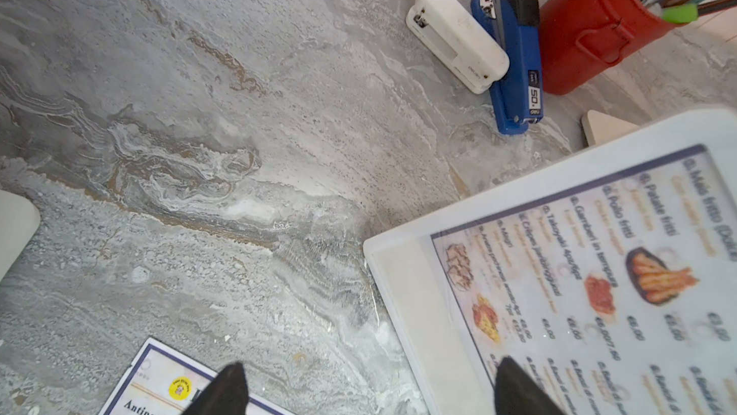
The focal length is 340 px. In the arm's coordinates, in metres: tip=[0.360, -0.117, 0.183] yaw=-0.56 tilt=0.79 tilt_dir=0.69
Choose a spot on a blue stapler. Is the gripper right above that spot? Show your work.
Blue stapler: at (507, 13)
Going straight down, the gripper lands at: (301, 319)
Gap right in the image ≈ 0.175 m
Gap up in the image ≈ 0.254 m
Image right, in the arm's axes = (cos(yaw), sin(yaw)) = (cos(-0.56), sin(-0.56)) = (0.847, -0.531)
Image up, in the arm's axes = (-sin(yaw), cos(yaw)) = (0.531, 0.847)
Move = gap right · image right + gap up · image up = 0.175 · (0.847, -0.531) + 0.254 · (0.531, 0.847) = (0.283, 0.122) m
Target = tip + move = (0.360, -0.117) + (0.283, 0.122) = (0.643, 0.005) m
Length of the move = √(0.283² + 0.122²) = 0.308 m
Lined up (within 0.02 m)? 0.308 ≥ 0.02, so no
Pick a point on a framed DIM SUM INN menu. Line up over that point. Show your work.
Framed DIM SUM INN menu: at (626, 271)
Going straight down, the gripper lands at: (301, 319)
Gap right in the image ≈ 0.106 m
Gap up in the image ≈ 0.027 m
Image right, in the arm's axes = (cos(yaw), sin(yaw)) = (cos(-0.56), sin(-0.56)) = (0.847, -0.531)
Image up, in the arm's axes = (-sin(yaw), cos(yaw)) = (0.531, 0.847)
Move = gap right · image right + gap up · image up = 0.106 · (0.847, -0.531) + 0.027 · (0.531, 0.847) = (0.104, -0.033) m
Target = tip + move = (0.360, -0.117) + (0.104, -0.033) = (0.464, -0.150) m
Length of the move = √(0.104² + (-0.033)²) = 0.109 m
Lined up before moving (within 0.02 m)? 0.109 ≥ 0.02, so no
